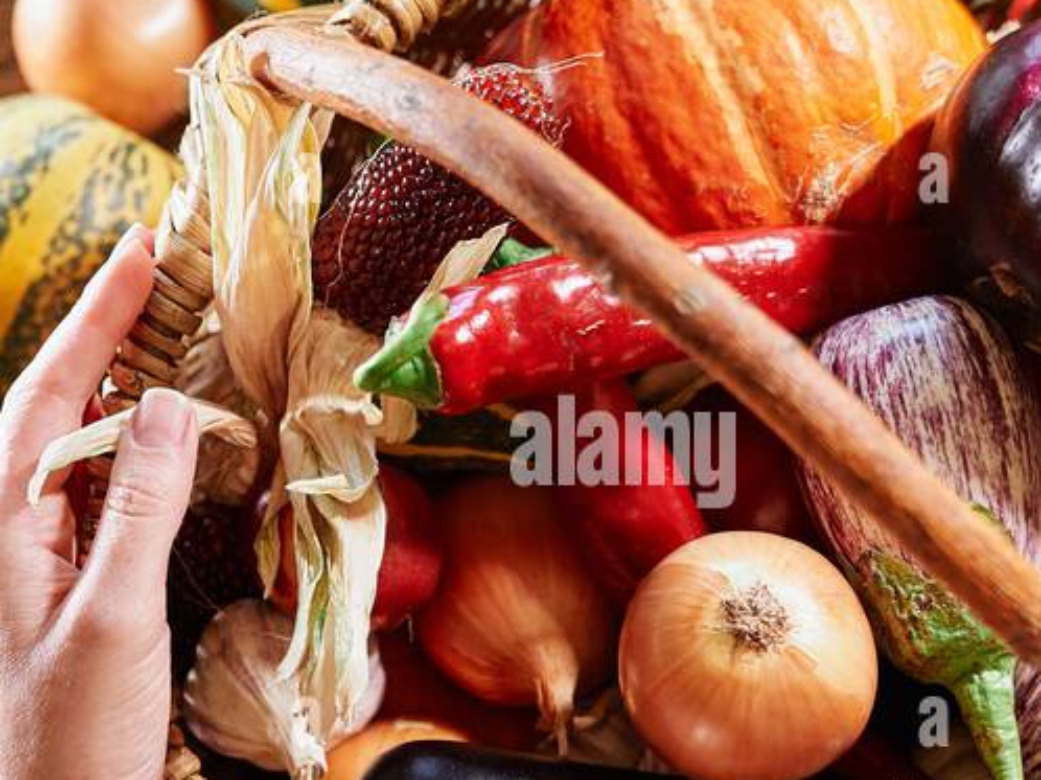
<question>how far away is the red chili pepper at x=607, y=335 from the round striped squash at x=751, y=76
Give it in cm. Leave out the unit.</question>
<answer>9</answer>
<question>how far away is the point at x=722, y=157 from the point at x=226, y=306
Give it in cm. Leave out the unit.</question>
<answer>15</answer>
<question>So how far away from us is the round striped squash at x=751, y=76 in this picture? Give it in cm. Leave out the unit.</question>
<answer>74</answer>
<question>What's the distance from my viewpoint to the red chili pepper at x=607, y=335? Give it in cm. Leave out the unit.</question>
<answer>71</answer>
